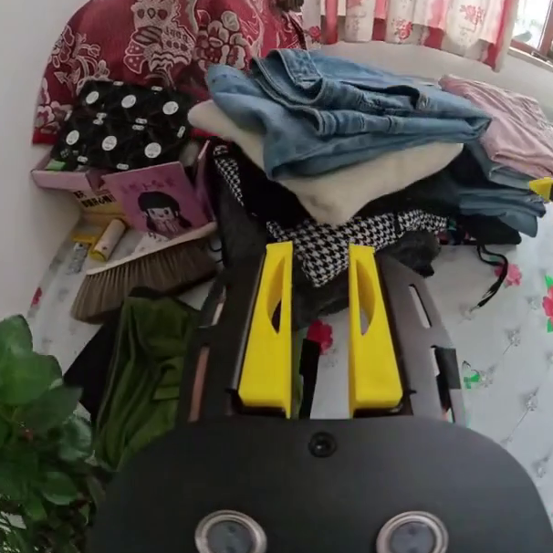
Taking the spot at pixel (215, 192) as the reference, how far behind it is the spot at pixel (461, 36) in depth? A rough figure will do. Answer: 21 centimeters
Which is the more distant of the spot at pixel (377, 182) and the spot at pixel (436, 33)? Answer: the spot at pixel (436, 33)
how far away is the spot at pixel (164, 378) from the camera in this shot
A rough figure will do. Answer: 30 centimeters
